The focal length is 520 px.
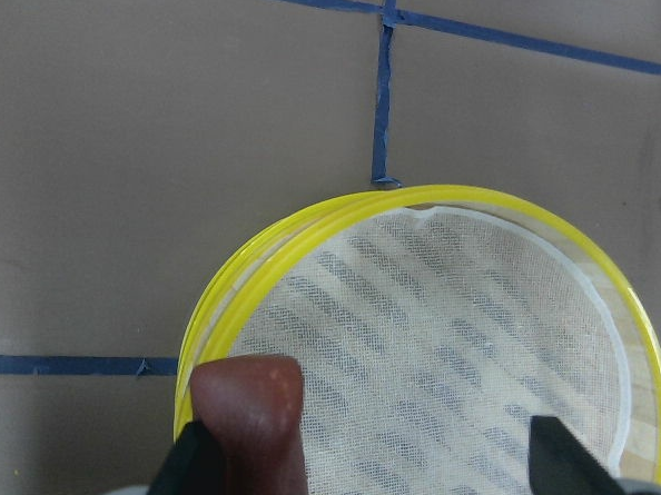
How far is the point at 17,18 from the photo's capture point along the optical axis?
290mm

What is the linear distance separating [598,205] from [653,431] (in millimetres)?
185

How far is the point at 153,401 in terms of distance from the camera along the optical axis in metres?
0.296

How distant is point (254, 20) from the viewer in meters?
0.327

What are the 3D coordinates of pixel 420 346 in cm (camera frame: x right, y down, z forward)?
(4.4, 4.9, 25.5)

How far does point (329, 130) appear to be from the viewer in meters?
0.335

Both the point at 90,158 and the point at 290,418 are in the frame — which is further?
the point at 90,158

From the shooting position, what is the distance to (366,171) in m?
0.341

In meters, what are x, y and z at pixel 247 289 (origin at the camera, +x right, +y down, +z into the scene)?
(-0.032, 0.016, 0.198)

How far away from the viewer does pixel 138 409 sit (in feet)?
0.963

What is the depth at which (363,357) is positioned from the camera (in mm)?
245

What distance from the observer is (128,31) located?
0.306 metres

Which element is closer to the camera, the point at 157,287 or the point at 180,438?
the point at 180,438

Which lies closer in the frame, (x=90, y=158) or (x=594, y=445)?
(x=594, y=445)

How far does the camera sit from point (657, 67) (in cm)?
41.2

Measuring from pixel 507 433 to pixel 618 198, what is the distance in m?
0.225

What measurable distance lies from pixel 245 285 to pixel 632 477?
0.221 m

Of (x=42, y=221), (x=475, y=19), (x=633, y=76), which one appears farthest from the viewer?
(x=633, y=76)

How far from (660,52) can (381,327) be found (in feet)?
1.155

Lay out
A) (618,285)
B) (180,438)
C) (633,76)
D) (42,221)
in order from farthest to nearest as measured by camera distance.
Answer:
1. (633,76)
2. (42,221)
3. (618,285)
4. (180,438)

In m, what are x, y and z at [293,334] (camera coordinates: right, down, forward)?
(-0.017, 0.039, 0.229)

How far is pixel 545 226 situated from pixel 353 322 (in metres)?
0.102

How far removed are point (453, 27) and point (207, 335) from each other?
0.929 feet
